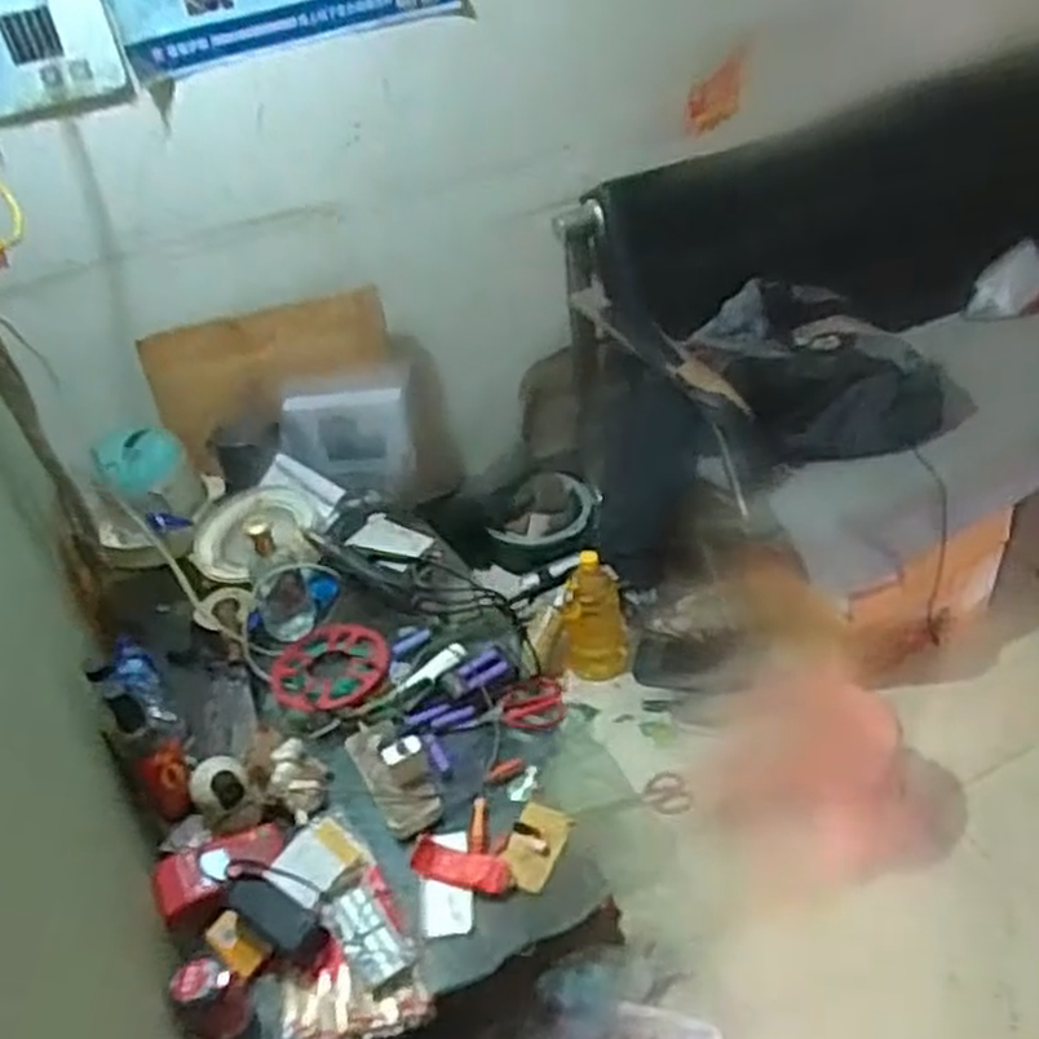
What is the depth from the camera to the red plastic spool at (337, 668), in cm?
154.1
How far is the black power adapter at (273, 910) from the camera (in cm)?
119.9
